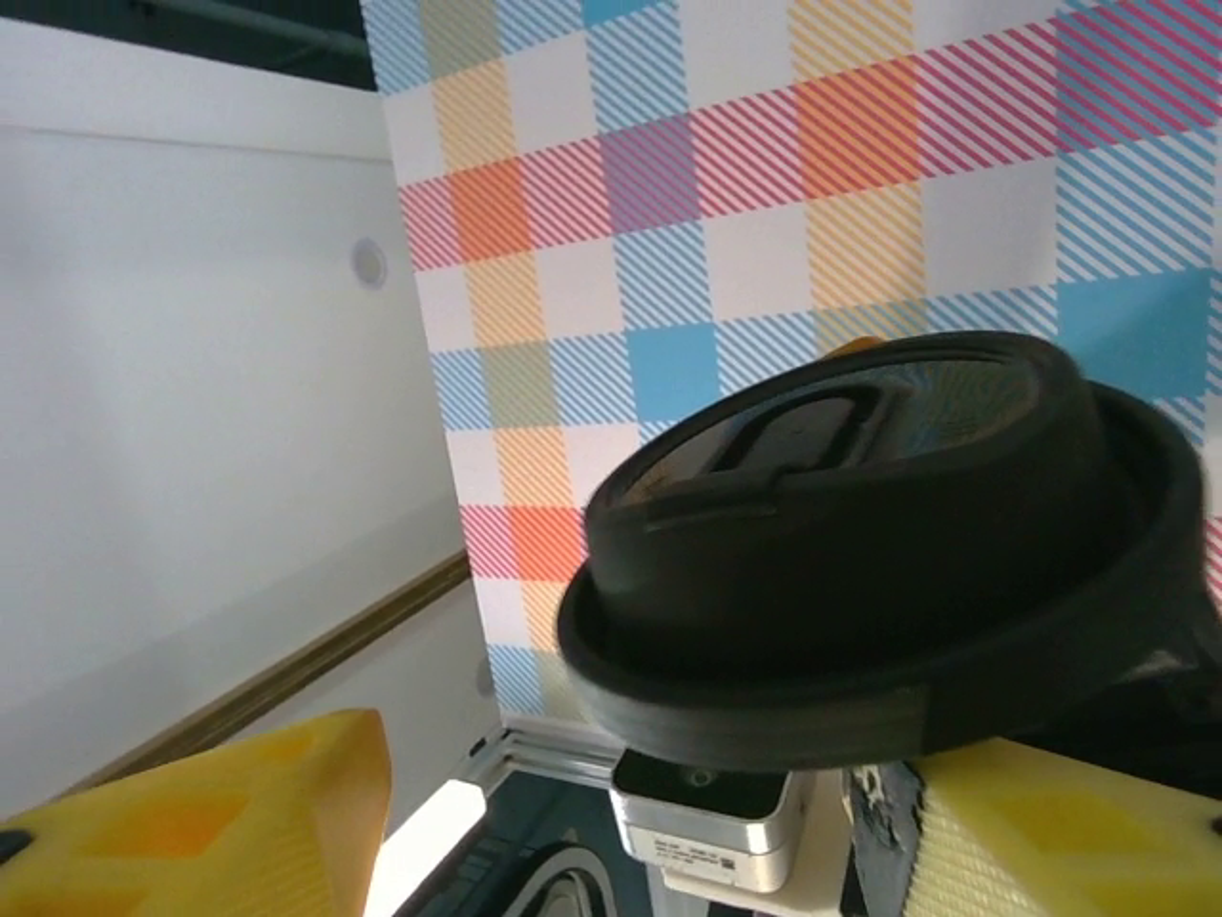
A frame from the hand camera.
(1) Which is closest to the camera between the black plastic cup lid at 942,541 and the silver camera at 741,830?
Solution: black plastic cup lid
